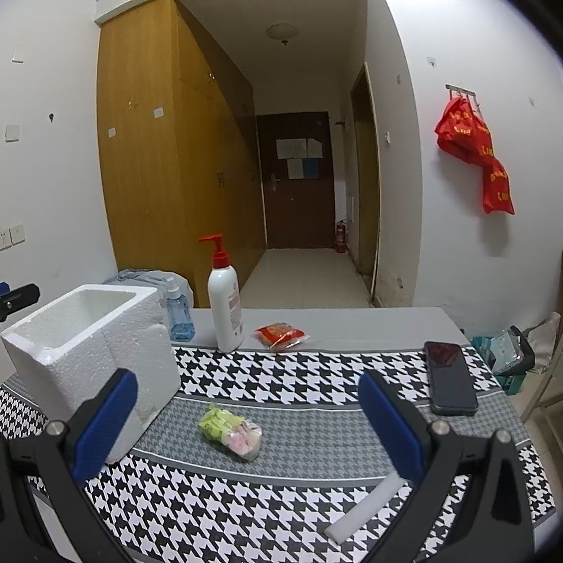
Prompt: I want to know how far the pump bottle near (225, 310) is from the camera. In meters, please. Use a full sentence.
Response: The pump bottle near (225, 310) appears at a camera distance of 0.429 meters.

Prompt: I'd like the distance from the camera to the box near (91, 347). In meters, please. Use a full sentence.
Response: In this image, the depth of the box near (91, 347) is roughly 0.226 meters.

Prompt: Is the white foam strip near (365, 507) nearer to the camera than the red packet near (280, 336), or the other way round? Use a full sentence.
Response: Between the white foam strip near (365, 507) and the red packet near (280, 336), the nearer to the camera turns out to be the white foam strip.

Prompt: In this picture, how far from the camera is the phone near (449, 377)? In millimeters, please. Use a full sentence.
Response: The phone near (449, 377) has a depth from the camera of 300 millimeters.

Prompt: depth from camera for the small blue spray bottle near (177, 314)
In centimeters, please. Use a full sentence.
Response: The small blue spray bottle near (177, 314) sits 49.5 centimeters from the camera.

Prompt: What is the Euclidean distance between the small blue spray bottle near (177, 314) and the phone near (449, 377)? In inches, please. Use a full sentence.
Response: Taking depth into account, the small blue spray bottle near (177, 314) and the phone near (449, 377) are 19.2 inches apart.

